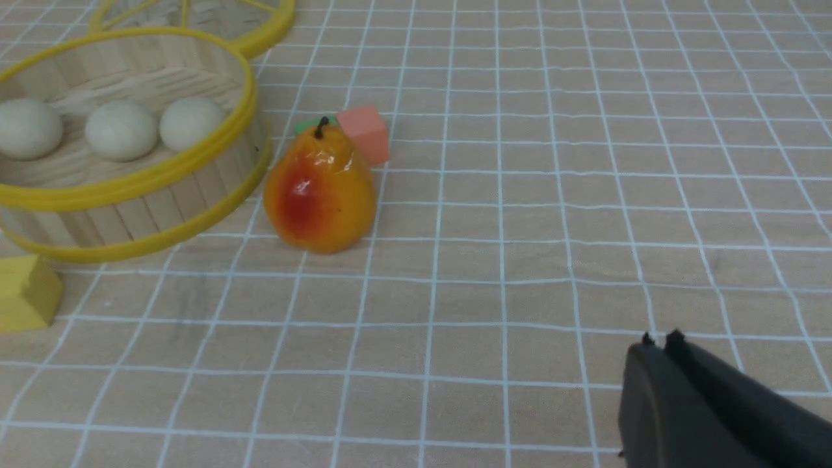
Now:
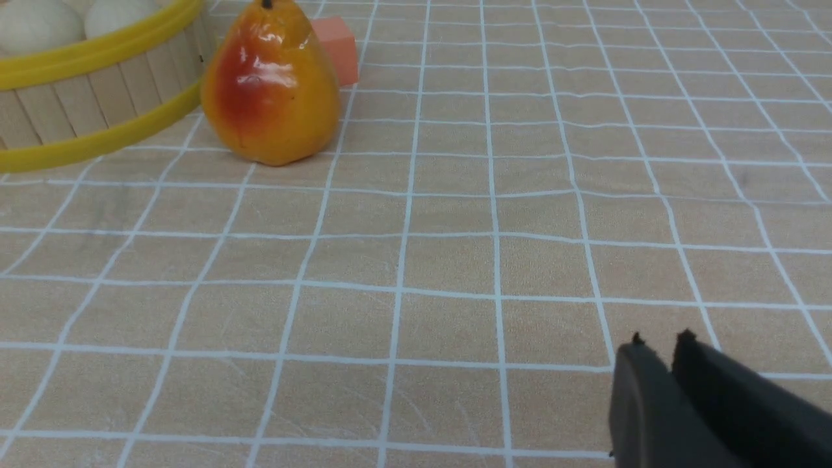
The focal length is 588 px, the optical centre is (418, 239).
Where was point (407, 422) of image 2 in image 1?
out of view
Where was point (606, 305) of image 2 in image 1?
[591, 391]
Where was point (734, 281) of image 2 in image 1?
hidden
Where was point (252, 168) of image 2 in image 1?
[304, 255]
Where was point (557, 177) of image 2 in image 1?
[557, 264]
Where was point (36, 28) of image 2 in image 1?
[118, 136]
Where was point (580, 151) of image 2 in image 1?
[578, 235]
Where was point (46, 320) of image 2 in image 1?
[157, 405]
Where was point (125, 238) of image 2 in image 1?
[207, 327]
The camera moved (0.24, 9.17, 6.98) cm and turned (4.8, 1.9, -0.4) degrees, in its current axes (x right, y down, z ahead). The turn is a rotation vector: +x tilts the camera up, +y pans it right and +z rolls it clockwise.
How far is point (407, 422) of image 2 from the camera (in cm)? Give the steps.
Match in image 1: out of view, so can't triangulate
Estimated depth ~ 24.1 cm
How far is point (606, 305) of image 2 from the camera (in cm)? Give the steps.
Match in image 1: (591, 391)
Lens distortion: small
With the camera's turn undone = (591, 391) rotated by (-4.8, -1.9, 0.4) degrees = (573, 444)
Parallax in y = 444 - 305 = 139 px
Pixels from centre = 444 - 239 = 205 px
Depth = (focal length * move down - pixels from centre * move ahead) / parallax = (588 * 9.17 - 205 * 6.98) / 139 = (5391.96 - 1430.9) / 139 = 3961.06 / 139 = 28.5 cm
